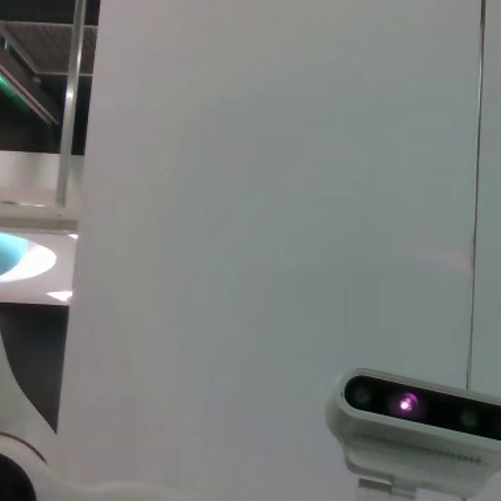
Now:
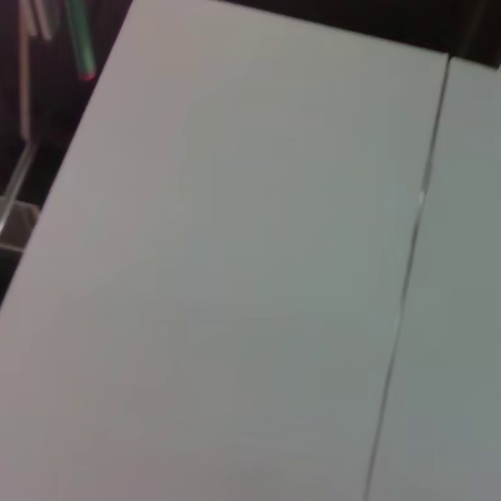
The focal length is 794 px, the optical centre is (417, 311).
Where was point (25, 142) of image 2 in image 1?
out of view
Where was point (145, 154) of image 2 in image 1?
out of view
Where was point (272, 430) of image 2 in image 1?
[377, 214]
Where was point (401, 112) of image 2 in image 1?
out of view
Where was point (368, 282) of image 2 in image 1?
[448, 38]
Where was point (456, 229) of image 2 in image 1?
out of view
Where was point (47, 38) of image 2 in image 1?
out of view
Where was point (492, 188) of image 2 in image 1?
out of view
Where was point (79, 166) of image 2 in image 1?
out of view
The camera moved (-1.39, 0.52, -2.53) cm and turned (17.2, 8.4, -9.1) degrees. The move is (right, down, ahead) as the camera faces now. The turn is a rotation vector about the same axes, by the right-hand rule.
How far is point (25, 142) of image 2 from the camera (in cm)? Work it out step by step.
In image 1: out of view, so can't triangulate
Estimated depth ≈ 384.2 cm
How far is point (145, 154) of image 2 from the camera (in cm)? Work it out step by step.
In image 1: out of view, so can't triangulate
Estimated depth ≈ 85.7 cm
